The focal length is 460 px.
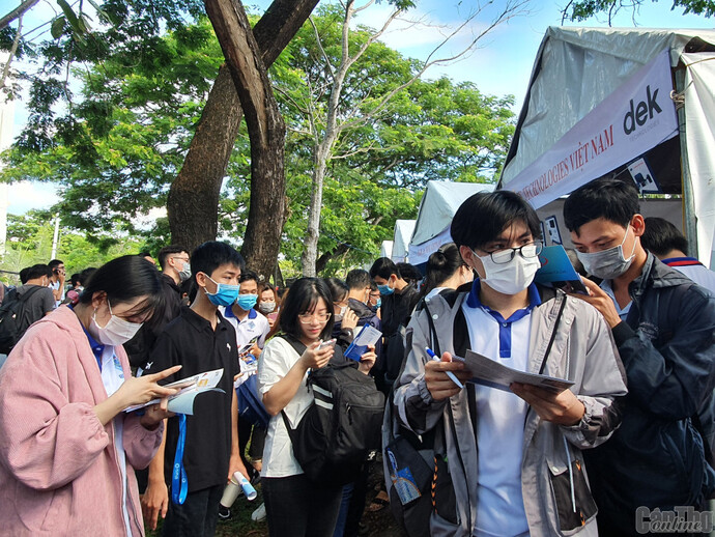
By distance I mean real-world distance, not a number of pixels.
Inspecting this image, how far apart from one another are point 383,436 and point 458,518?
15.5 inches

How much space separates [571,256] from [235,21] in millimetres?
3584

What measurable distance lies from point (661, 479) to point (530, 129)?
358 cm

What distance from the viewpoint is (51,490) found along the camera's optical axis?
149 cm

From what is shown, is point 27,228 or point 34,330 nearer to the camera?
point 34,330

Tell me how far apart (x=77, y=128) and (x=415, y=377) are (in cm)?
659

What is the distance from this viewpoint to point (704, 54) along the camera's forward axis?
2.25 m

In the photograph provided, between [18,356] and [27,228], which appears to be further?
[27,228]

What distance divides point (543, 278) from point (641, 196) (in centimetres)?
421

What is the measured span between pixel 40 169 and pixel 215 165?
9.88 m

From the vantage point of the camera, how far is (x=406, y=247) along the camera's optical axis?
12.4 meters

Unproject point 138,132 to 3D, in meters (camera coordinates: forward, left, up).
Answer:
(11.42, 5.42, 3.37)

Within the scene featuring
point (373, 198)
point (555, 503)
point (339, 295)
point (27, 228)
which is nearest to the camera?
point (555, 503)

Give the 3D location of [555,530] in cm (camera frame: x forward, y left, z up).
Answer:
(133, -57, -75)

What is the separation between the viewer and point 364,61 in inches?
729

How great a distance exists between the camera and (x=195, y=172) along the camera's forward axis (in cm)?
480

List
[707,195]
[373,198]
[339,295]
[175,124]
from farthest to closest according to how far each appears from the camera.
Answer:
1. [373,198]
2. [175,124]
3. [339,295]
4. [707,195]

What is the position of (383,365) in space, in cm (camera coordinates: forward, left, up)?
(412, -24, -86)

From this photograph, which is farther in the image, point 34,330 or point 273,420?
point 273,420

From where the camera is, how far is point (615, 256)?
1.83m

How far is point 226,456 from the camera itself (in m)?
2.41

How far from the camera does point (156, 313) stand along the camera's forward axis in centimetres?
194

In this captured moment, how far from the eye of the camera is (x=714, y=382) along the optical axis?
5.07 feet
